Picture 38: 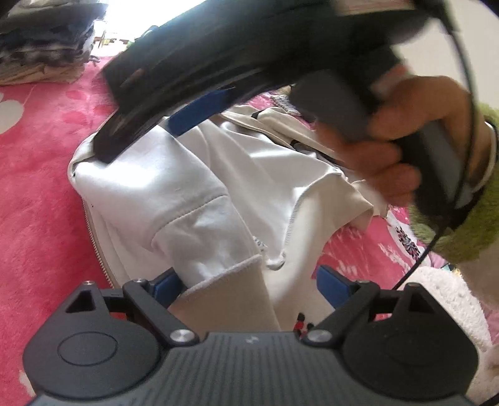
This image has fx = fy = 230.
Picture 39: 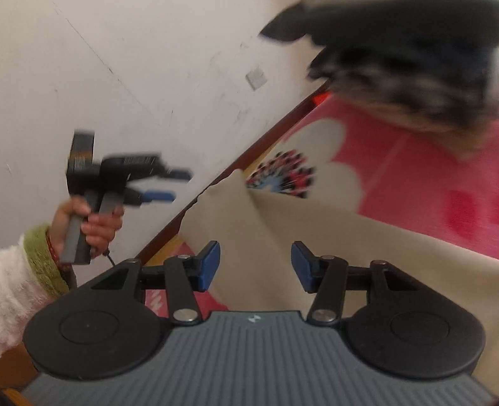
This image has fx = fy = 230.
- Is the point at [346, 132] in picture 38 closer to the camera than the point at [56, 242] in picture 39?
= yes
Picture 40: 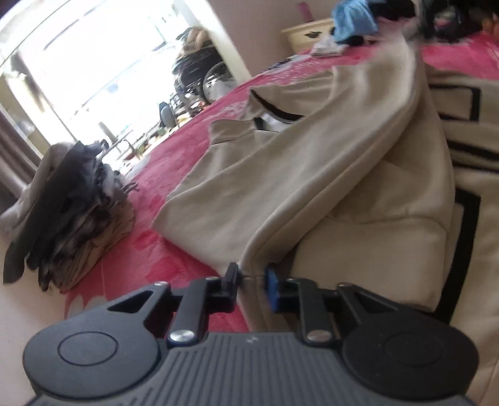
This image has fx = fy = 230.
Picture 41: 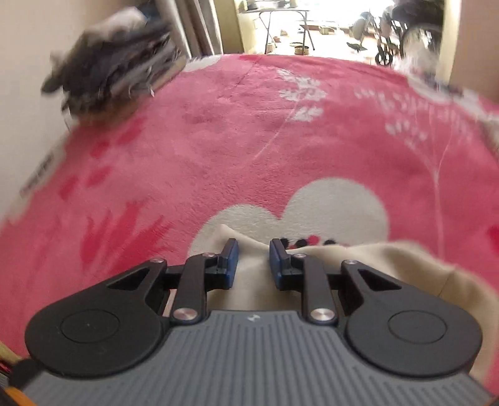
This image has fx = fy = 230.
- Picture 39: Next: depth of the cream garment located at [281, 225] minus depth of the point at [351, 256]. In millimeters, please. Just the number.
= 63
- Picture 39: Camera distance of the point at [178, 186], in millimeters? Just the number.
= 1084
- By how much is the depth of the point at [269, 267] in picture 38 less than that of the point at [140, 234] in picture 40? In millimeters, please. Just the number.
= 105
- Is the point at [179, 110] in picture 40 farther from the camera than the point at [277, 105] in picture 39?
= yes
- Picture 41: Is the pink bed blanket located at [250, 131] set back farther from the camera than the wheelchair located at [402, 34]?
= no
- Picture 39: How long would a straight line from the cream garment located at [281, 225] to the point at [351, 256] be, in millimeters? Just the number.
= 90
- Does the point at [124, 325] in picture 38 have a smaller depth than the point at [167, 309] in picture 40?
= yes
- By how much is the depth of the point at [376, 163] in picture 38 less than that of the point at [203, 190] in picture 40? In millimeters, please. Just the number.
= 159
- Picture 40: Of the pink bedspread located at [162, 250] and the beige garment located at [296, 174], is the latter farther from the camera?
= no
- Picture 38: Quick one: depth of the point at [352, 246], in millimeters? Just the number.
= 380
